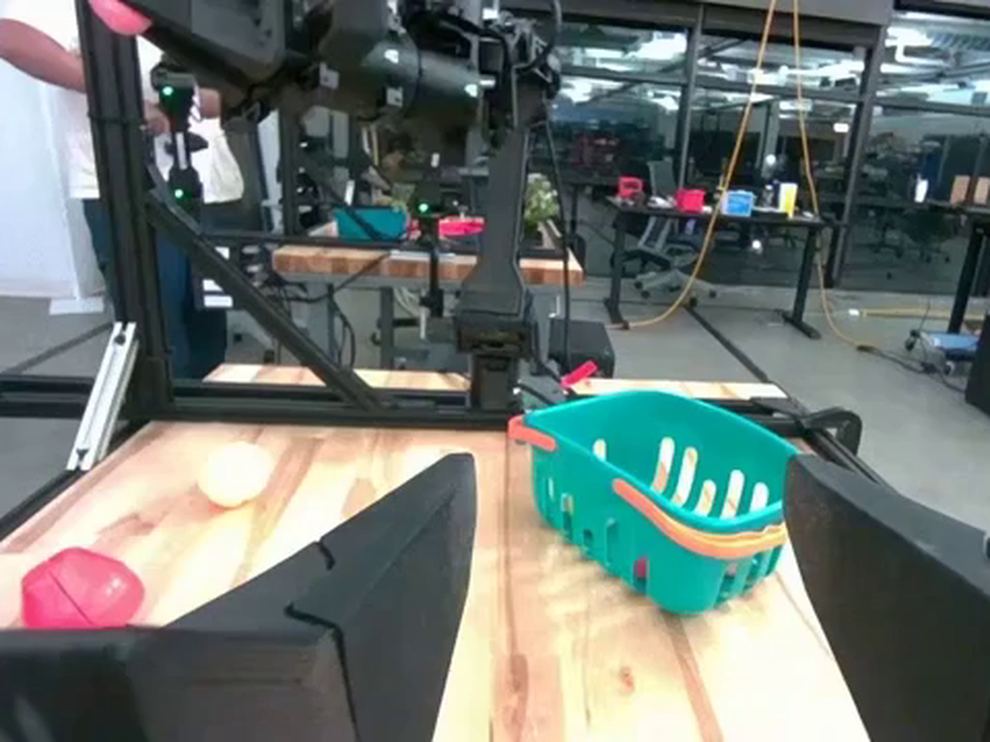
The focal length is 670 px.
To be level with the basket @ [691, 538], the gripper must still advance 261 millimeters.
Relative to where the gripper currently aims, the basket @ [691, 538] lies 54 millimeters right and 193 millimeters down.
Getting the TCP in line with the red ball @ [81, 588] takes 304 millimeters left and 198 millimeters down.
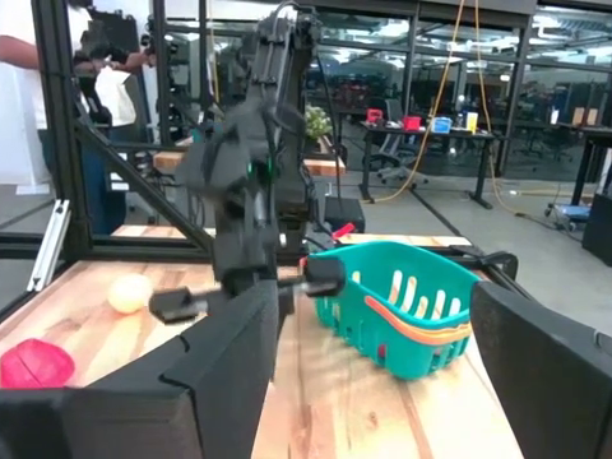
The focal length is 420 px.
To be level with the basket @ [397, 313], the gripper must still advance 279 millimeters.
Relative to where the gripper currently aims, the red ball @ [37, 365] lies 302 millimeters left and 198 millimeters down.
Getting the TCP in line with the basket @ [397, 313] takes 39 millimeters right and 180 millimeters down.
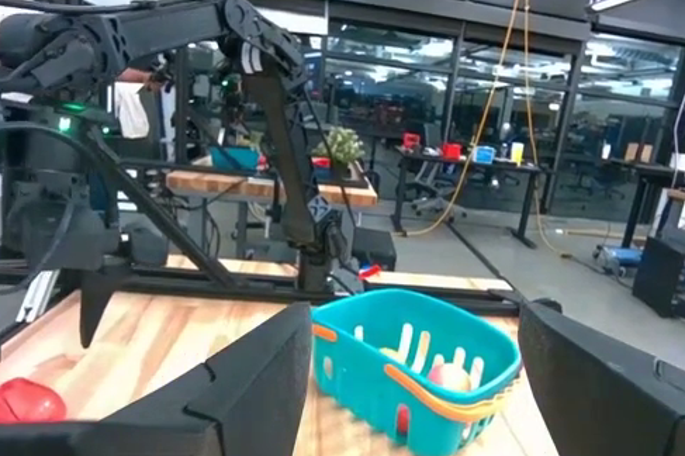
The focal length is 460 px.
To be level with the red ball @ [23, 401], the gripper must still advance 211 millimeters.
Relative to where the gripper currently aims, the red ball @ [23, 401] lies 317 millimeters left and 201 millimeters down.
Getting the TCP in line with the basket @ [379, 386] takes 20 millimeters left and 233 millimeters down.
